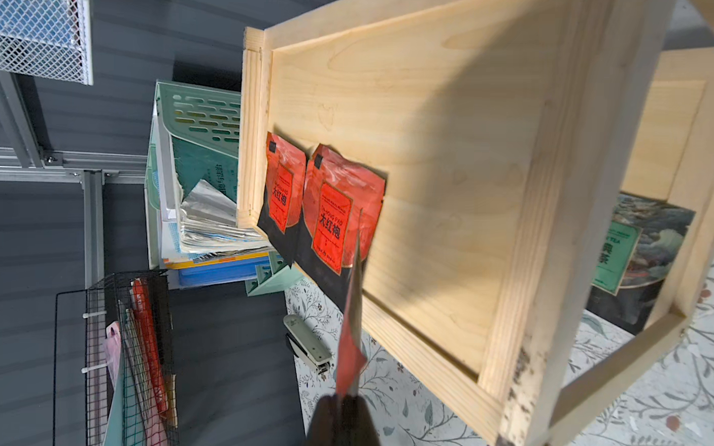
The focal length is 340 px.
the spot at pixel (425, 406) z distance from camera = 466 millimetres
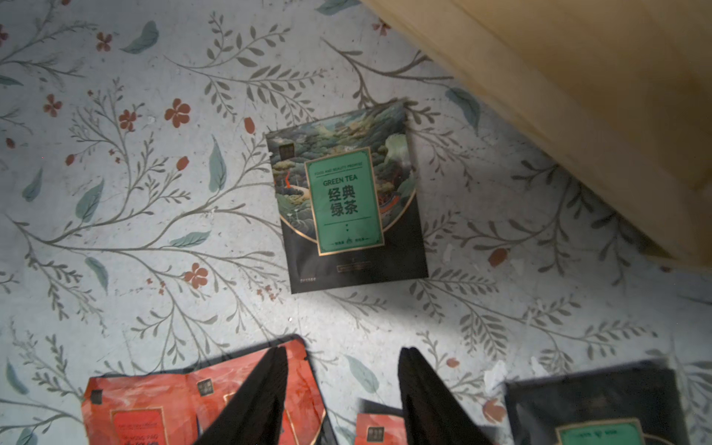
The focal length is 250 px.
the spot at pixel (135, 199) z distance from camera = 162 millimetres
